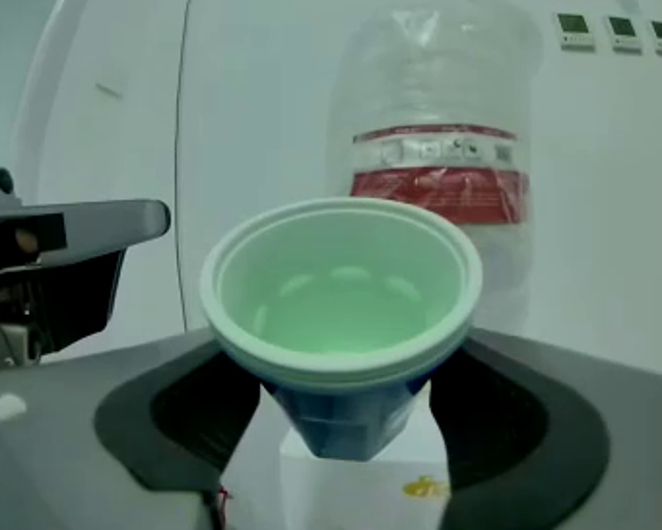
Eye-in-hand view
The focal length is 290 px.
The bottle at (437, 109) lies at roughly 25.2 cm from the camera.
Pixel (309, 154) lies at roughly 54.1 cm from the camera.
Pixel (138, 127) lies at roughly 64.1 cm from the camera.
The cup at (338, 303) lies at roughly 11.4 cm from the camera.
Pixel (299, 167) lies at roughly 54.9 cm from the camera.
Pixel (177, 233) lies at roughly 63.4 cm from the camera.
